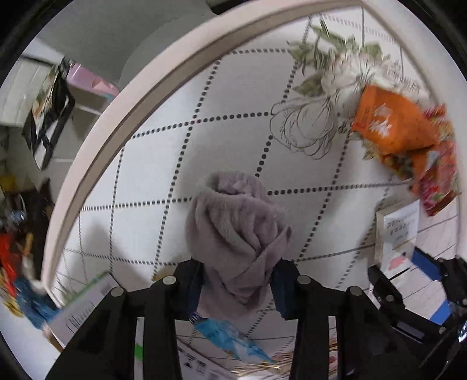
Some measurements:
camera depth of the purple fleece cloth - 87 mm.
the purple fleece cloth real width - 51 mm.
